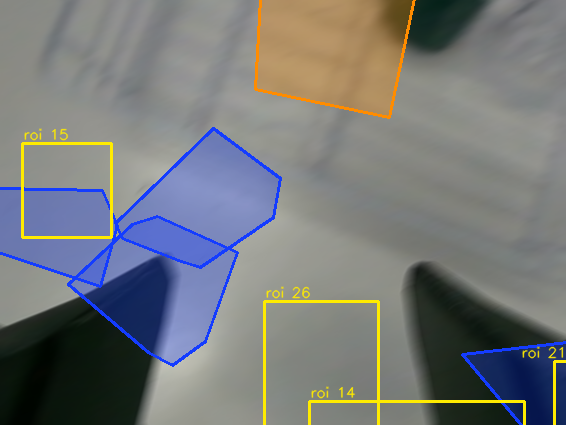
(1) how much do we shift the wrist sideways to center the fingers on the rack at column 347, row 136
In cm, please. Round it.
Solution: right: 4 centimeters
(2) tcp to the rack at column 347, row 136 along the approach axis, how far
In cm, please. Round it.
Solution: 24 centimeters
